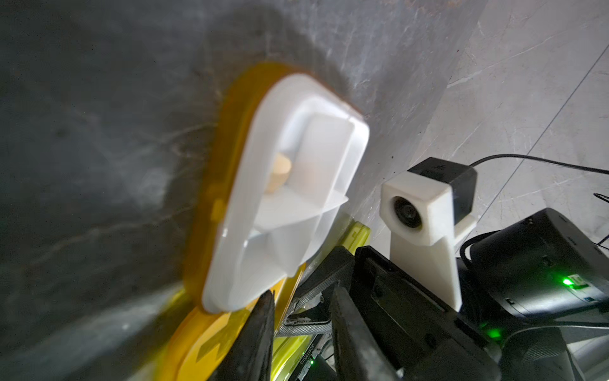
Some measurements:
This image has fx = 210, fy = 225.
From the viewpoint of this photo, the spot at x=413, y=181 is 11.6 cm away.
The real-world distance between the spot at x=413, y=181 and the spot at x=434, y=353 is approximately 7.9 cm.
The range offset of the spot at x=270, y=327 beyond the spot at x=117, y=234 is 4.2 cm.
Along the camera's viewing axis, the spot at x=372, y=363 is 6.2 cm out.
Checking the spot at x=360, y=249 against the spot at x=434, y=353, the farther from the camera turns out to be the spot at x=360, y=249.
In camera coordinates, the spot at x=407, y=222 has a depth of 11.8 cm.
